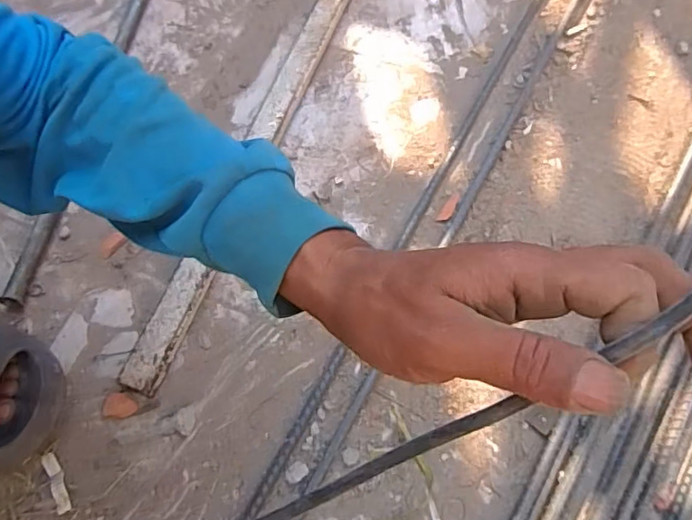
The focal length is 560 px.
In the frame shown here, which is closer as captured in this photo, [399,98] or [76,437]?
[76,437]

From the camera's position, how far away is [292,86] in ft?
2.345

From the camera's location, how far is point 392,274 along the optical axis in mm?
228

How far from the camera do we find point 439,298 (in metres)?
0.210

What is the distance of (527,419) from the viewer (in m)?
0.557

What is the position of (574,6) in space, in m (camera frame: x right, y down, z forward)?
(0.324, -0.359, 0.817)

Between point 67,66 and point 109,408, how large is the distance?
0.362 meters

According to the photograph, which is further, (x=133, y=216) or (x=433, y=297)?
(x=133, y=216)

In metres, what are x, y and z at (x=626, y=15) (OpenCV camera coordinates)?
(0.394, -0.343, 0.814)

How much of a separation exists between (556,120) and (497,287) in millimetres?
593

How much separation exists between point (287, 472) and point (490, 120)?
19.40 inches

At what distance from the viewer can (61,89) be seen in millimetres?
300

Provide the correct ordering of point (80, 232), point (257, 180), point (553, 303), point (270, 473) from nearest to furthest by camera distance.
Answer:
1. point (553, 303)
2. point (257, 180)
3. point (270, 473)
4. point (80, 232)

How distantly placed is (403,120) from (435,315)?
1.821 feet

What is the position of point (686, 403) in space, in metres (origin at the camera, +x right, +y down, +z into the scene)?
(0.325, 0.137, 0.557)

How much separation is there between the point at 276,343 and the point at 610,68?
57.9 cm

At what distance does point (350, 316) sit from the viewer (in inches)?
9.00

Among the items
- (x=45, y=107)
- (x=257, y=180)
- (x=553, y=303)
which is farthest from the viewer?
(x=45, y=107)

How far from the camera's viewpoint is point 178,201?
27.8 centimetres

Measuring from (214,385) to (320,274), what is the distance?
1.183ft

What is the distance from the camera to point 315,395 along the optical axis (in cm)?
55.3

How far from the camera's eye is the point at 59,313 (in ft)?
1.964
